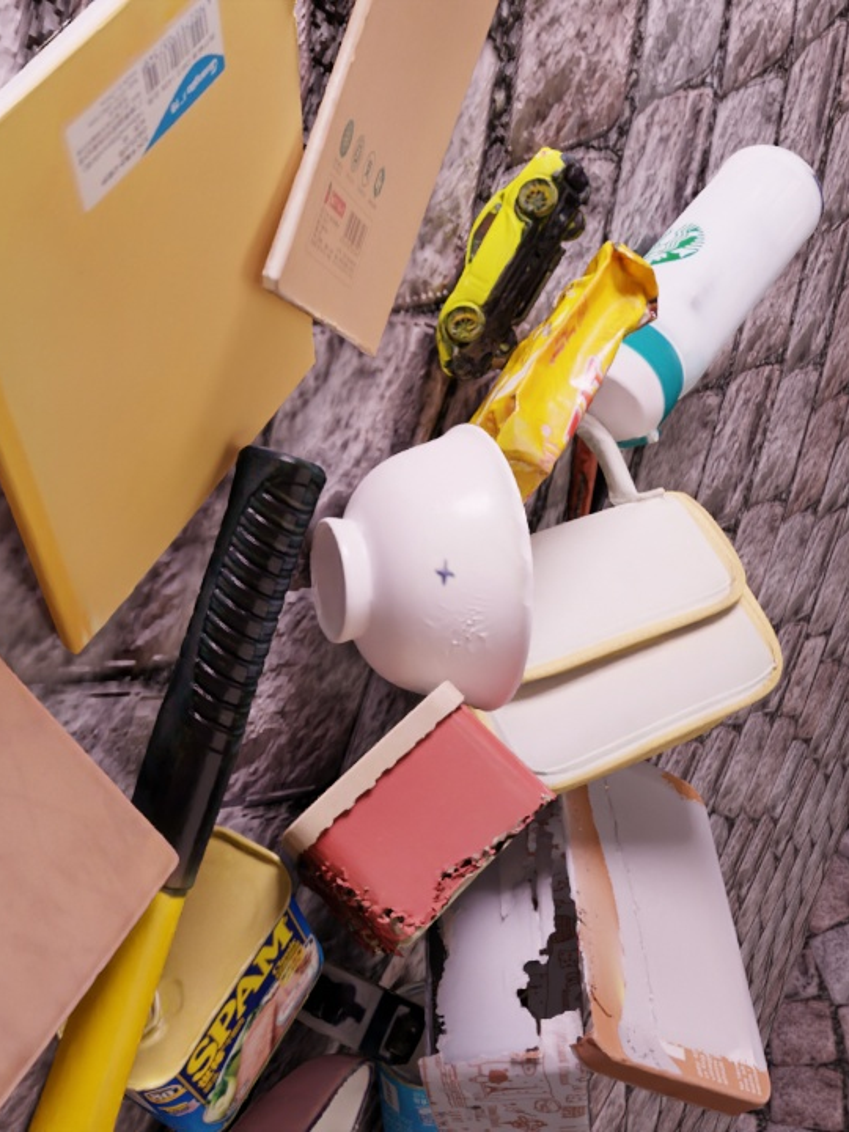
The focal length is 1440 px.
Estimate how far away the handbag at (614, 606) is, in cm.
68.7
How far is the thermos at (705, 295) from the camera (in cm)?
78.3
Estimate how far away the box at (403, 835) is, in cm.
58.8
